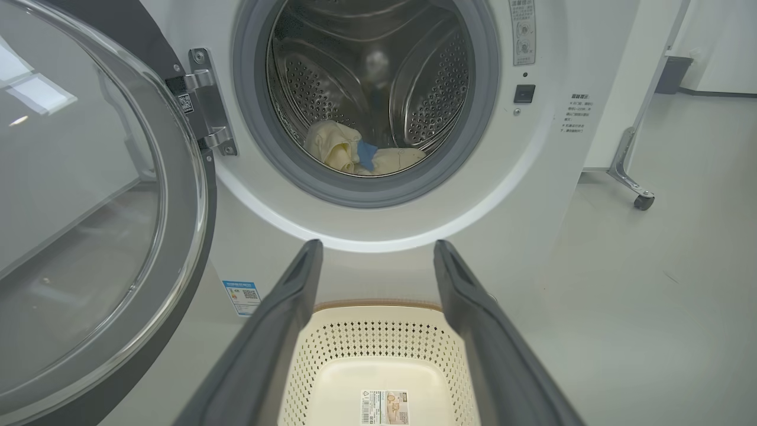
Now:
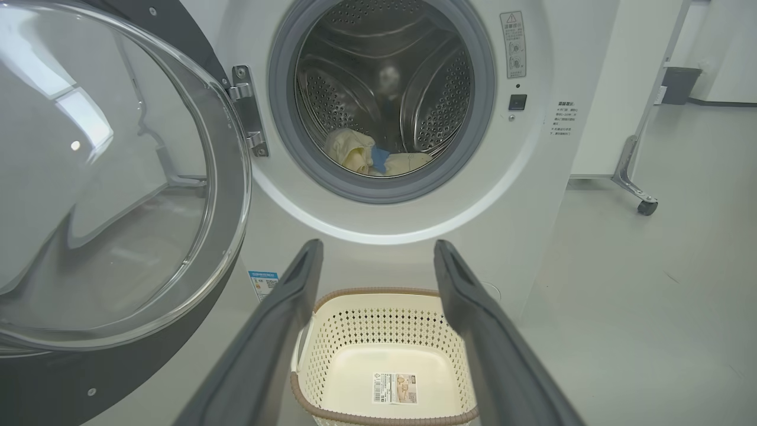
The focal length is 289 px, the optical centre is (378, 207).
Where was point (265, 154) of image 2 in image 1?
[233, 152]
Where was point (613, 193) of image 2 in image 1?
[609, 187]
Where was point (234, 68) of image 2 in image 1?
[191, 52]
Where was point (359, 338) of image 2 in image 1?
[346, 352]
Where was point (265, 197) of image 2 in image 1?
[236, 201]
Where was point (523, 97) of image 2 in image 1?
[530, 88]
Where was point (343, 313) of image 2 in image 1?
[328, 327]
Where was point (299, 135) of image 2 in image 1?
[272, 131]
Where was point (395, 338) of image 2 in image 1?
[385, 351]
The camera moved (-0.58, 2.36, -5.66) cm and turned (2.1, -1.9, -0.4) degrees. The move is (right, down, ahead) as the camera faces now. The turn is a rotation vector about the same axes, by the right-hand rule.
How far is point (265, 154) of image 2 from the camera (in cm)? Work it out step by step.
Match in image 1: (233, 152)
Lens distortion: small
Without the rotation = (233, 152) rotated by (-2.1, 1.9, 0.4) degrees = (246, 163)
Disparity in x = 246 - 265 = -19 px
Pixels from centre = 246 - 378 = -132 px
Depth = (focal length * move right - pixels from centre * move ahead) / disparity = (289 * (-0.58) - (-132) * (-5.66)) / (-19) = (-167.62 - 747.12) / (-19) = -914.74 / (-19) = 48.1 cm
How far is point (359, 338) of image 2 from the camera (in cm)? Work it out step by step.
Match in image 1: (346, 352)
Lens distortion: small
Without the rotation = (346, 352) rotated by (-2.1, 1.9, 0.4) degrees = (354, 365)
Disparity in y = 365 - 338 = 27 px
Pixels from centre = 365 - 207 = 158 px
Depth = (focal length * move down - pixels from centre * move ahead) / disparity = (289 * 2.36 - 158 * (-5.66)) / 27 = (682.04 - (-894.28)) / 27 = 1576.32 / 27 = 58.4 cm
